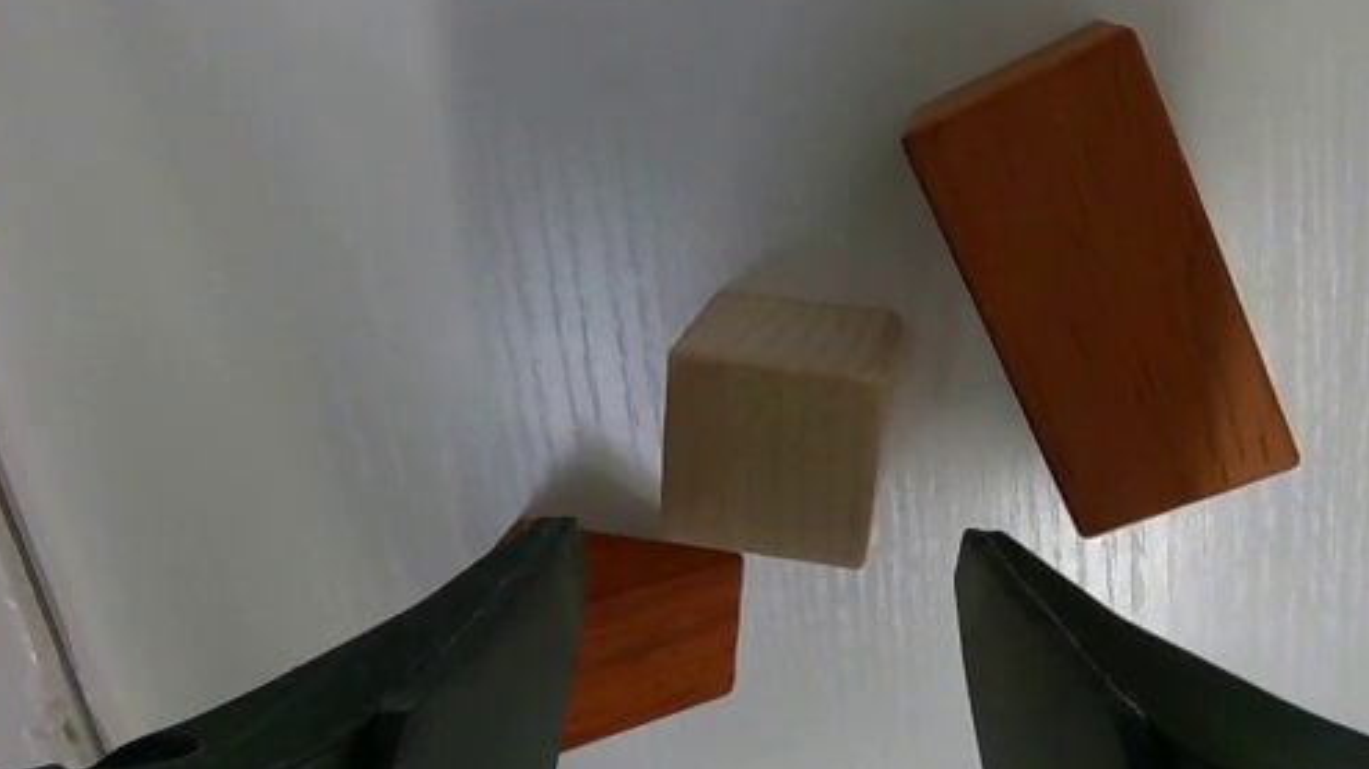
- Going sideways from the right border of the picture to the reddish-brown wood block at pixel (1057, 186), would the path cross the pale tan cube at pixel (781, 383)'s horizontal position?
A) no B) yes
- A) no
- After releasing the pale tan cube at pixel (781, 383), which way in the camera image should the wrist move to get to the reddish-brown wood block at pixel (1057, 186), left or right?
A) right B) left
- A) right
